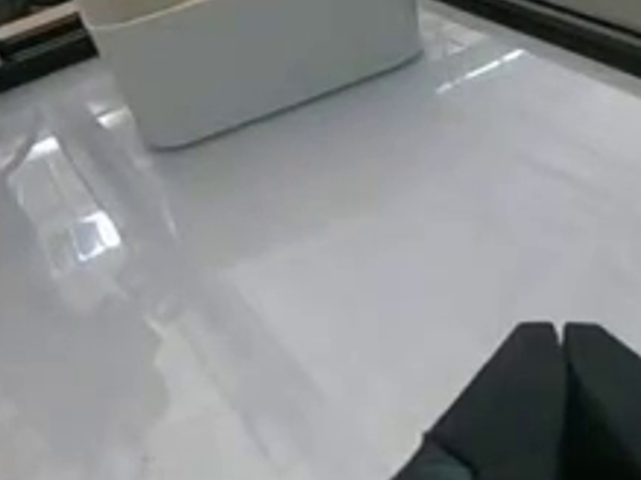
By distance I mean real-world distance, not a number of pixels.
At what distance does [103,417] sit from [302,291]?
0.093m

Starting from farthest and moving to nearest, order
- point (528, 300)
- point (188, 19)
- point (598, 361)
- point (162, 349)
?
point (188, 19), point (162, 349), point (528, 300), point (598, 361)

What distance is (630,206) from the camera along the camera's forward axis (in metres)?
0.396

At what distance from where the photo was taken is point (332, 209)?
46.3 cm

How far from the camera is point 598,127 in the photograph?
458 mm

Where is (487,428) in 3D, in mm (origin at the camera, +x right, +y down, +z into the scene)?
(14, 15, 75)

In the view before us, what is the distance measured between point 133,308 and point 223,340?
0.058 m

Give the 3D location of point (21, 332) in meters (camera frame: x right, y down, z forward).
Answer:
(-0.129, 0.040, 0.446)

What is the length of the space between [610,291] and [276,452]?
13.7 cm

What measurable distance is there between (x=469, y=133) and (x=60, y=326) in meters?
0.218

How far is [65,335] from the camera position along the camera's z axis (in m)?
0.436

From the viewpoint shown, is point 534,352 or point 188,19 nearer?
point 534,352

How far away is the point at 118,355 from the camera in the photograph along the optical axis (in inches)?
16.24

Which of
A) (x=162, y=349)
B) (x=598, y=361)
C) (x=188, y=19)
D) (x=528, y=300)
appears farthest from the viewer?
(x=188, y=19)

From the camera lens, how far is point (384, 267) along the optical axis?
411mm

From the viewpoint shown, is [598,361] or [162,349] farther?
[162,349]

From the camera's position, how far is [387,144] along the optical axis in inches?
19.79

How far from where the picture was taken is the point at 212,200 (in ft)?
1.653

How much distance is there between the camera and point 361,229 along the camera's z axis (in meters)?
0.441

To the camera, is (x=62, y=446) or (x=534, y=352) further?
(x=62, y=446)

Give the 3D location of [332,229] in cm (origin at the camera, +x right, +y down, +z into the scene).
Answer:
(0.7, -0.5, 44.8)

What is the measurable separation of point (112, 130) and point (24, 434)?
27.2 centimetres

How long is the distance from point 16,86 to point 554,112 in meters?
0.424
